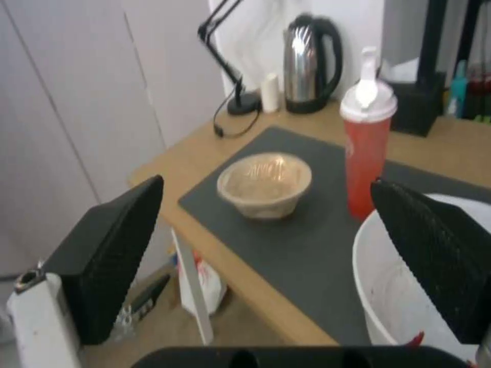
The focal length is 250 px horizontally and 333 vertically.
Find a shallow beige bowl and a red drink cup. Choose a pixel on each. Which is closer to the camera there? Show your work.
Shallow beige bowl: at (265, 182), depth: about 59.8 cm
Red drink cup: at (367, 148), depth: about 42.8 cm
Depths: 42.8 < 59.8
Answer: red drink cup
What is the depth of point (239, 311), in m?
1.35
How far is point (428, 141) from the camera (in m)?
0.64
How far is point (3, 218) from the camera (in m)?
1.12
